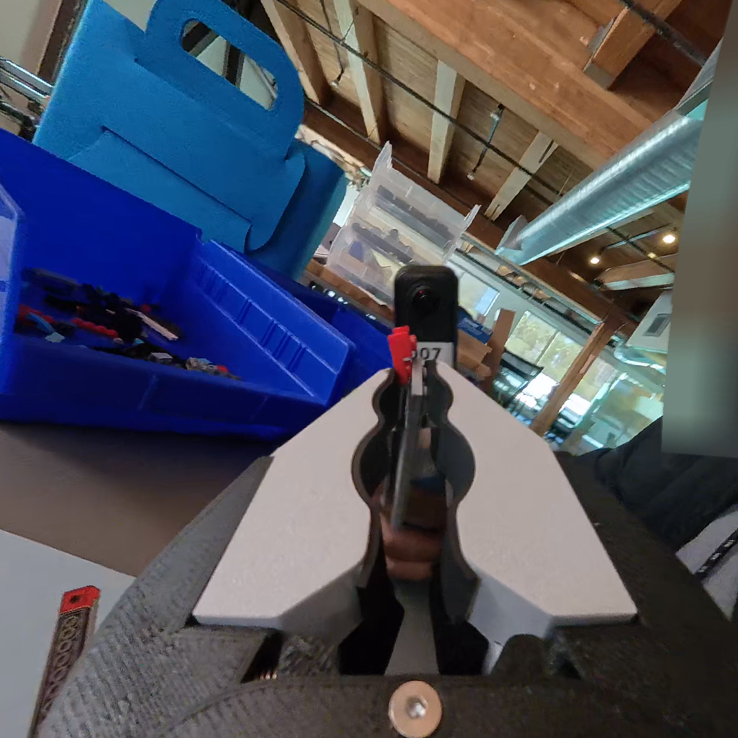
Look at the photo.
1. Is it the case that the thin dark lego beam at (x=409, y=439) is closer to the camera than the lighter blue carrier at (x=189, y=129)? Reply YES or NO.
YES.
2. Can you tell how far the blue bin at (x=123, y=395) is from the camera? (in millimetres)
246mm.
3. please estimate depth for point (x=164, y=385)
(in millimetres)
258mm.
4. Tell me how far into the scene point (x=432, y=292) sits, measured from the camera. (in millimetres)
296mm.
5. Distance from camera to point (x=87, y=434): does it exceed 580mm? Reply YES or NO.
NO.
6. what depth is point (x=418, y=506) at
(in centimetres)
24.5cm.
